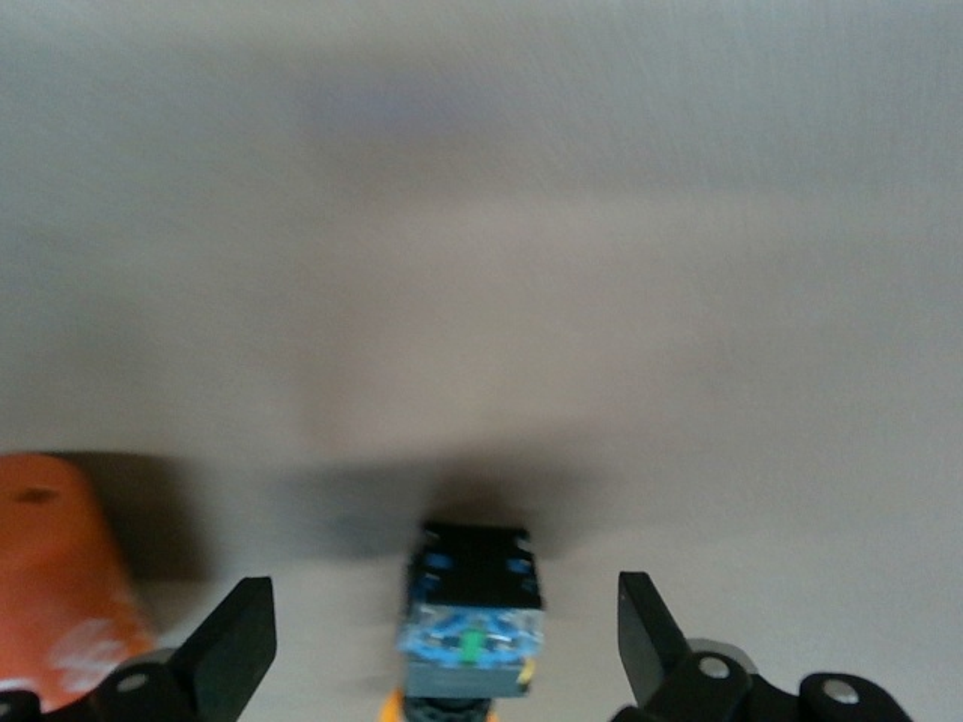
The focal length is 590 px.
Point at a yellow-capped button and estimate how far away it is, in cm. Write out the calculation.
Position in the image: (470, 609)
Edges: (400, 621), (542, 621)
Span in pixels = 542 - 400 = 142 px
True span ≈ 3.7 cm
Distance = focal length × true span / span in pixels = 590 × 3.7 / 142 = 15.4 cm
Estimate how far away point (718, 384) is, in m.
0.15
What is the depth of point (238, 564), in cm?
16.9
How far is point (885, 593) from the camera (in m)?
0.20
